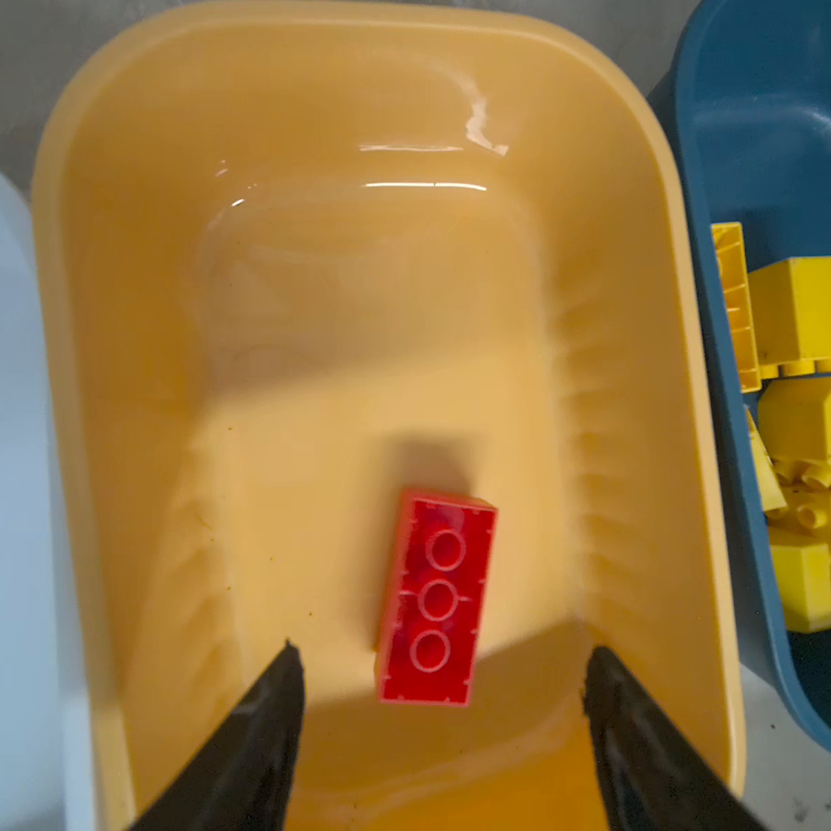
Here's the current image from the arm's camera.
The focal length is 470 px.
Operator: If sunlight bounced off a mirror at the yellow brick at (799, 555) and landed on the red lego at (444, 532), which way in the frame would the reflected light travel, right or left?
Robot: left
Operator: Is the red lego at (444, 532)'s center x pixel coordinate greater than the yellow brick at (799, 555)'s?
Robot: no
